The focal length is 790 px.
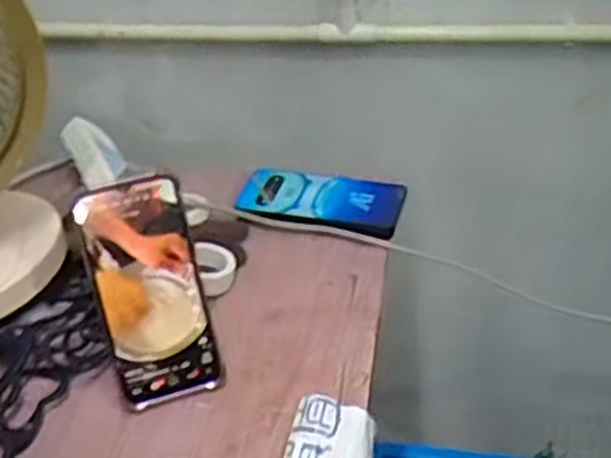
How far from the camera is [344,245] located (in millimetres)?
738

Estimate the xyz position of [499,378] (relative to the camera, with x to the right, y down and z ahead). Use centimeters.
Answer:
(31.2, 24.1, 127.2)

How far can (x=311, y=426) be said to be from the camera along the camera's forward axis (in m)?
0.560

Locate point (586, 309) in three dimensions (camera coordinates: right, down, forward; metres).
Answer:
(0.413, 0.119, 1.164)

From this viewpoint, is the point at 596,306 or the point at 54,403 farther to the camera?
the point at 596,306

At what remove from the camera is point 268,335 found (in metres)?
0.659

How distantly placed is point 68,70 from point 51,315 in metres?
0.433

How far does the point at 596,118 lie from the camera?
38.74 inches

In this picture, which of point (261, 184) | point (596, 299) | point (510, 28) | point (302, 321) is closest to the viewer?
point (302, 321)

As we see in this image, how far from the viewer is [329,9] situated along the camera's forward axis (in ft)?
2.965

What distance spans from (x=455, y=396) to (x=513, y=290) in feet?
0.803

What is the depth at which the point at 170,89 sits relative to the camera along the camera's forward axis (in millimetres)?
1071

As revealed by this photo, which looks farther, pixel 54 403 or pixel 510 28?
pixel 510 28

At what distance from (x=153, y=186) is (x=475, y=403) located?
0.897 meters

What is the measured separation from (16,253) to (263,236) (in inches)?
8.82

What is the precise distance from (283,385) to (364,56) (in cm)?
48.7

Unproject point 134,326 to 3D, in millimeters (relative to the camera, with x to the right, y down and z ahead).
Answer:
(-125, 71, 576)

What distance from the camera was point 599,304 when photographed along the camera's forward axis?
3.764ft

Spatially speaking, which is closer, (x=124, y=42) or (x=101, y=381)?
(x=101, y=381)

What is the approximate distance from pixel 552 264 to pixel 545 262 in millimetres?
11

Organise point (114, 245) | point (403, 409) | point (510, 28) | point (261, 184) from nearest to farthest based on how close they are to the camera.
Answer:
1. point (114, 245)
2. point (261, 184)
3. point (510, 28)
4. point (403, 409)

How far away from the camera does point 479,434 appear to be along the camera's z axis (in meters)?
1.335

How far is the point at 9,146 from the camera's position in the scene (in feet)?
2.000
